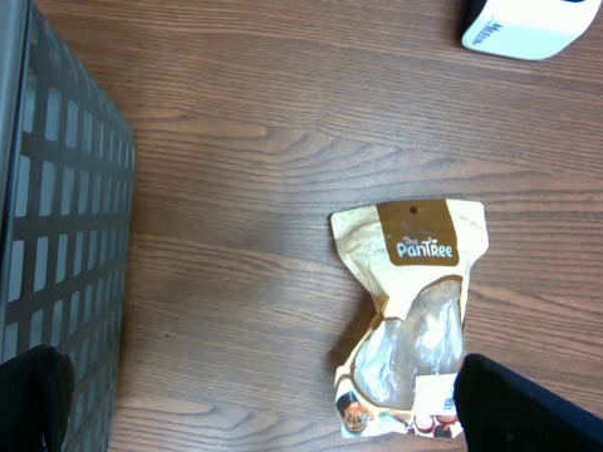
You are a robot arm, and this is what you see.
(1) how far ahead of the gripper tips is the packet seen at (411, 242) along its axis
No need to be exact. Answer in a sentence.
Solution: The along-axis distance from the fingertips to the packet seen at (411, 242) works out to 26cm.
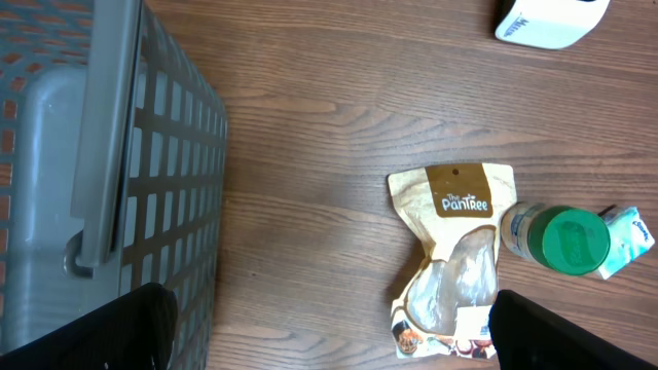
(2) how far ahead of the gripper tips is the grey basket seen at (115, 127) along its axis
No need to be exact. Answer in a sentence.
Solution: The along-axis distance from the fingertips to the grey basket seen at (115, 127) works out to 6cm.
